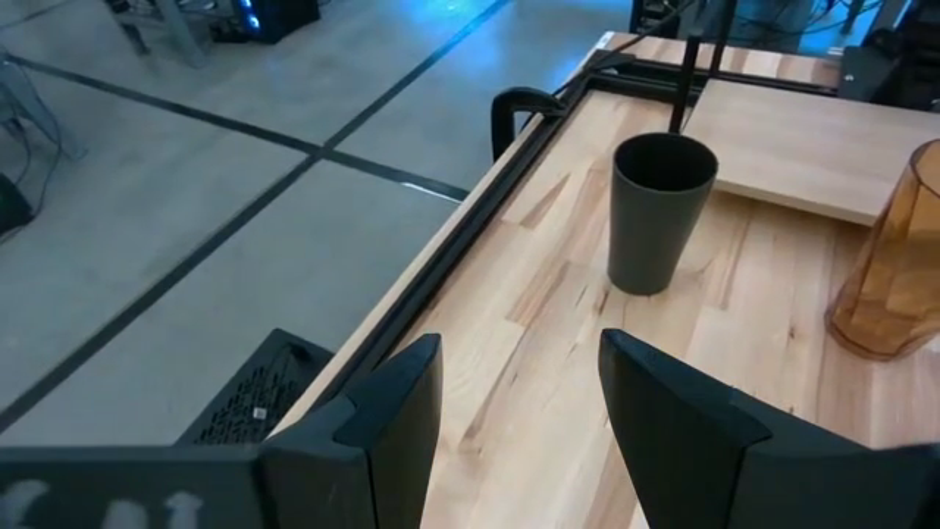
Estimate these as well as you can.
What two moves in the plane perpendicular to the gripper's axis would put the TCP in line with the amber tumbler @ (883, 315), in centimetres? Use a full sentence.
To center the amber tumbler @ (883, 315) on the tool axis, the gripper moves 29.3cm right and 9.6cm down.
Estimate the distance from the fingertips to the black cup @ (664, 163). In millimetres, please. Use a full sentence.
The black cup @ (664, 163) is located 346mm from the end effector's fingertips.
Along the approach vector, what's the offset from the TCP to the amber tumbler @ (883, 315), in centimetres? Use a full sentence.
The amber tumbler @ (883, 315) lies ahead of the gripper tips, along the gripper axis, by 22.2cm.
